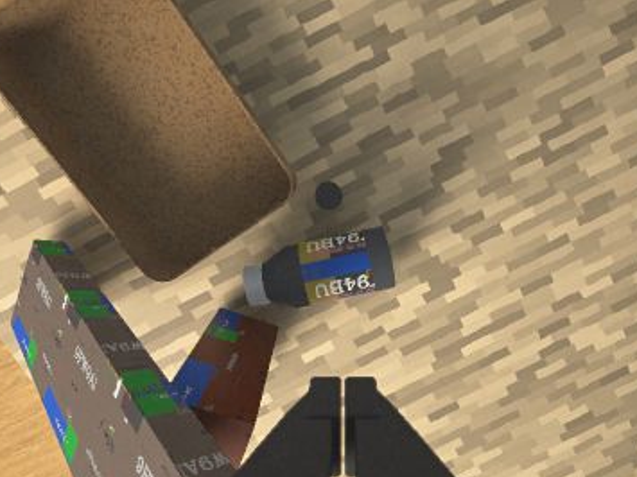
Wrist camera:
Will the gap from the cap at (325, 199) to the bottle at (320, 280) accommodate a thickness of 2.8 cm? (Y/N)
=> N
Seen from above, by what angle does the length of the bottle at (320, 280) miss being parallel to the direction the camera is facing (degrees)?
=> 76 deg
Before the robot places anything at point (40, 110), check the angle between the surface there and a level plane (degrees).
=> 89 deg
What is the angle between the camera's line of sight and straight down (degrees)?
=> 11 deg
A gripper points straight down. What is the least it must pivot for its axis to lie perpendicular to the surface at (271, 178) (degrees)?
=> 0 deg
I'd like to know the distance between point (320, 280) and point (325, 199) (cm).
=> 5.9 cm
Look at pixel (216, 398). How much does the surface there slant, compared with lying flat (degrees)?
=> 90 deg
